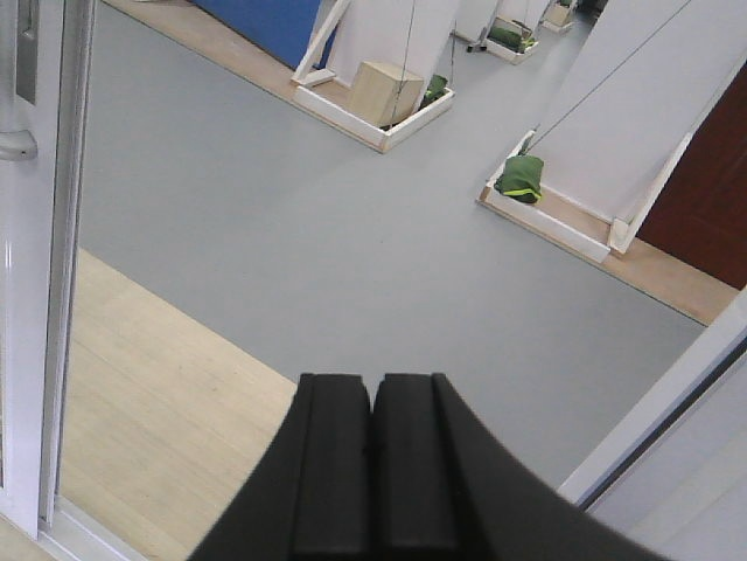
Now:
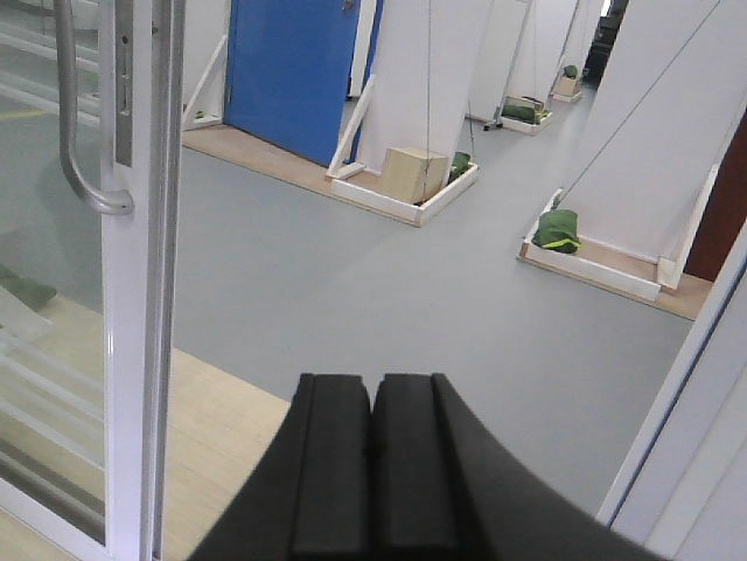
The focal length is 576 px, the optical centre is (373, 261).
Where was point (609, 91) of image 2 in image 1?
[601, 39]
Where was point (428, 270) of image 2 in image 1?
[385, 203]
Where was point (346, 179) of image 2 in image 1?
[312, 87]
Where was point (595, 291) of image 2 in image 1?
[547, 246]
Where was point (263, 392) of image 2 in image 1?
[191, 319]
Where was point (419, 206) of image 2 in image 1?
[385, 131]
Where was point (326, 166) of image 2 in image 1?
[293, 69]
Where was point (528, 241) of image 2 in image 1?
[490, 185]
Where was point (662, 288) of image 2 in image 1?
[611, 251]
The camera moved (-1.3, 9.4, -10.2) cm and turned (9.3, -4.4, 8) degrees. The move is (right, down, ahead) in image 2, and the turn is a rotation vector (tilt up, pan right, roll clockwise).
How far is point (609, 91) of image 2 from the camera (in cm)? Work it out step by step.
Same point in image 1: (601, 39)
Lens distortion: small
Corrected for the turn = (601, 39) rotated by (-9.3, 4.4, -8) degrees = (614, 104)
Disparity in y = 104 - 91 = 13 px
Pixels from centre = 104 - 261 = -157 px
Depth = (focal length * move down - pixels from centre * move ahead) / disparity = (576 * 9.4 - (-157) * (-10.2)) / 13 = (5414.4 - 1601.4) / 13 = 3813 / 13 = 293.3 cm
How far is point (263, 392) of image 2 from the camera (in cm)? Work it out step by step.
Same point in image 1: (191, 319)
Lens distortion: small
Corrected for the turn = (191, 319) rotated by (-9.3, 4.4, -8) degrees = (250, 436)
Disparity in y = 436 - 392 = 44 px
Pixels from centre = 436 - 261 = 175 px
Depth = (focal length * move down - pixels from centre * move ahead) / disparity = (576 * 9.4 - 175 * (-10.2)) / 44 = (5414.4 - (-1785)) / 44 = 7199.4 / 44 = 163.6 cm
